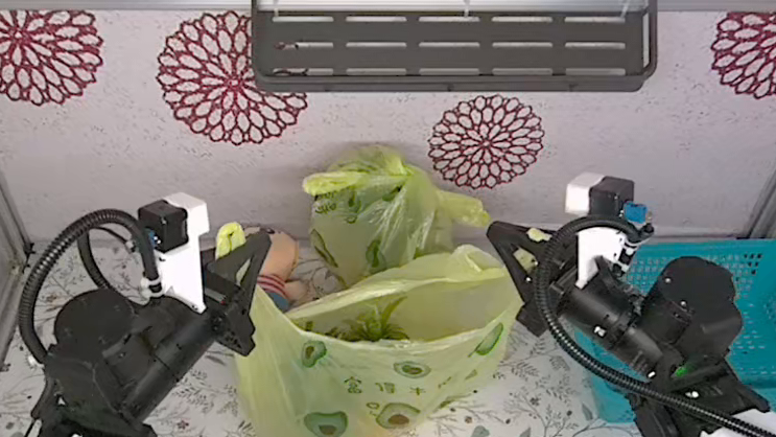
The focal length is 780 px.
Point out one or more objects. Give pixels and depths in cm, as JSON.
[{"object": "avocado print green plastic bag", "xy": [375, 211], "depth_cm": 96.8}]
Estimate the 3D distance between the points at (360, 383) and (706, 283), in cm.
39.0
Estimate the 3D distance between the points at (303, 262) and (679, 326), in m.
0.704
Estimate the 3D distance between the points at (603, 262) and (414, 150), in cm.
53.2
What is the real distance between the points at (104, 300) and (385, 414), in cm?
43.9
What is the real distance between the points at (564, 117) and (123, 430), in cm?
79.6
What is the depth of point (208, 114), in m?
1.104
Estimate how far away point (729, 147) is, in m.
1.151
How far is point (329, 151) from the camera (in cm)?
113.9
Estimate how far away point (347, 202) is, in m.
1.007
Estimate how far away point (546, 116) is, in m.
1.115
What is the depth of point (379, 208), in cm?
96.6
